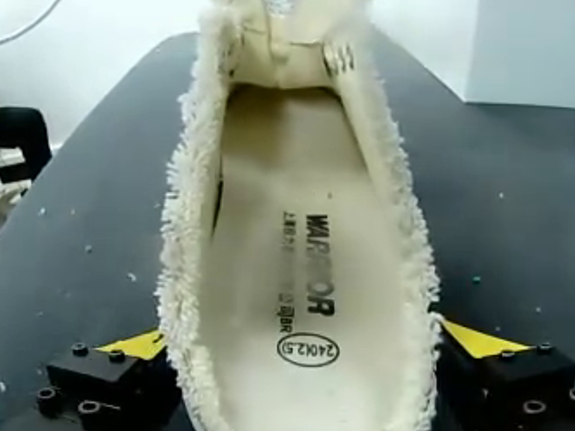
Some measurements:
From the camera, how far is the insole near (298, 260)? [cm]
I'd say 12.3 centimetres.
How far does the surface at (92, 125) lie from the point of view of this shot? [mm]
297 millimetres.
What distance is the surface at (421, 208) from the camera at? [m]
Looks like 0.183 metres.
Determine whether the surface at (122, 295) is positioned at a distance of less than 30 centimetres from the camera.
yes
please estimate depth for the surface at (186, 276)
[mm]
Its depth is about 95 millimetres.
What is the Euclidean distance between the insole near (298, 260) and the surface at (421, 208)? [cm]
Approximately 9.1 centimetres.
